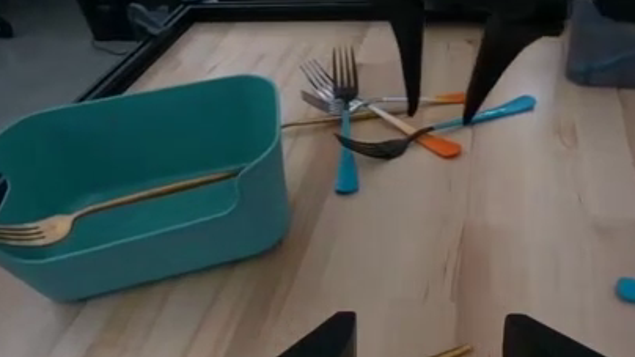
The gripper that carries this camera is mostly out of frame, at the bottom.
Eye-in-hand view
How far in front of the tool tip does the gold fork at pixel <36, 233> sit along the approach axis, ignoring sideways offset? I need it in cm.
That'd be 21.3 cm.
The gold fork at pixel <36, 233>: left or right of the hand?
Left, no doubt.
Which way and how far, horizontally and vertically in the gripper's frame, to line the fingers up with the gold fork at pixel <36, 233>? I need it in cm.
Shift 24.0 cm to the left and 4.4 cm down.
